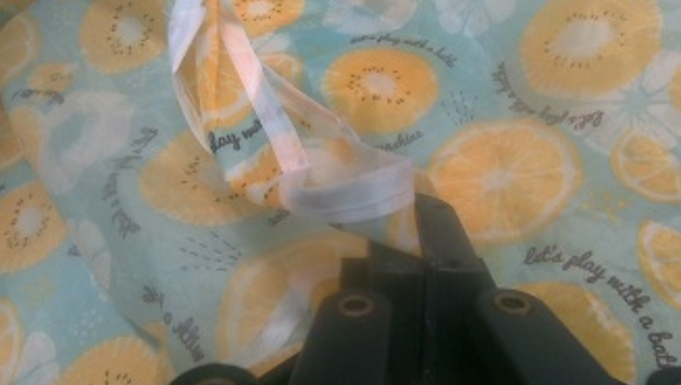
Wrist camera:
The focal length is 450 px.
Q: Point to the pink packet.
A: I can't see the pink packet here.
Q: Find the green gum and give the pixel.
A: I don't see any green gum in this image.
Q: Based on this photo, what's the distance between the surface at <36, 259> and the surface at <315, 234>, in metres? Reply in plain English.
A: Straight-line distance, the surface at <36, 259> to the surface at <315, 234>: 0.125 metres.
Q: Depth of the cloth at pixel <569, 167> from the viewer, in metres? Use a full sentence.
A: In camera coordinates, the cloth at pixel <569, 167> has a depth of 0.145 metres.
